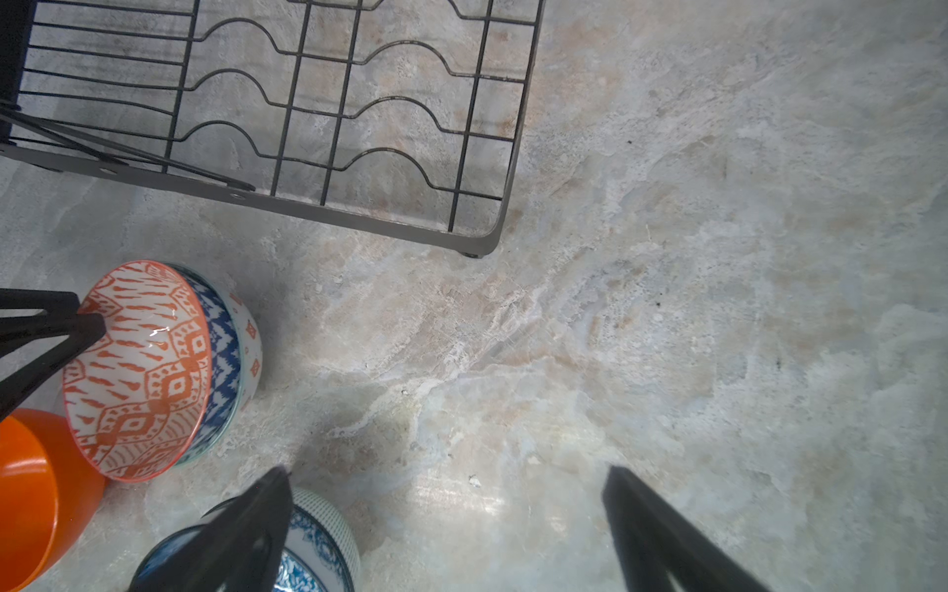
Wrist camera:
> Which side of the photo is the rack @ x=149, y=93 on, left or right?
left
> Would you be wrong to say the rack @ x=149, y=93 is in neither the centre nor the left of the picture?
yes
